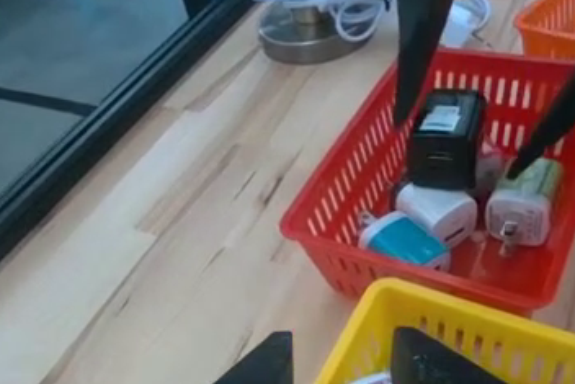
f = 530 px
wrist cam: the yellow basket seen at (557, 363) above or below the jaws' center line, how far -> 3.8 centimetres down
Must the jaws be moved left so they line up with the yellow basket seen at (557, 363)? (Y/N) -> N
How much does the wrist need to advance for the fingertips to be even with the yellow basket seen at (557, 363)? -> 6.1 centimetres
